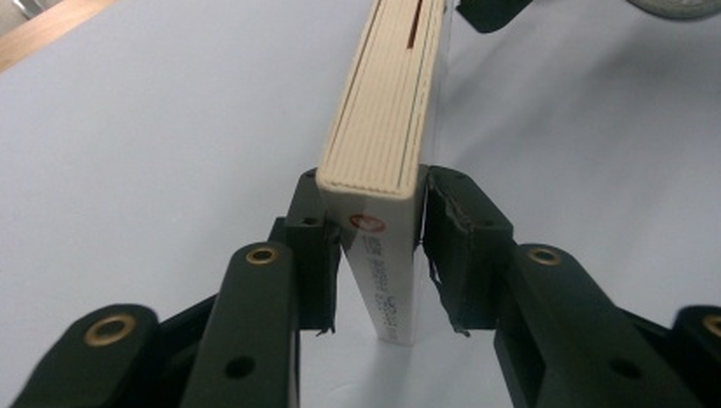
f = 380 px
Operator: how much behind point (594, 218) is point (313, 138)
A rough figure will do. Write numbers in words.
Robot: Forty-one millimetres
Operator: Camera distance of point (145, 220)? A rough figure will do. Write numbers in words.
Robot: Two hundred seventeen millimetres
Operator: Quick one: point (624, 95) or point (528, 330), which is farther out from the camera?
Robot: Point (624, 95)
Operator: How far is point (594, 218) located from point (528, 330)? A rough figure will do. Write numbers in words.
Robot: One hundred fifty-five millimetres
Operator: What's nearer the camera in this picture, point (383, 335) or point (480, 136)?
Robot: Point (383, 335)
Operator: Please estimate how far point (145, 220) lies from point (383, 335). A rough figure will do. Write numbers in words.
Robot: One hundred fifty-one millimetres
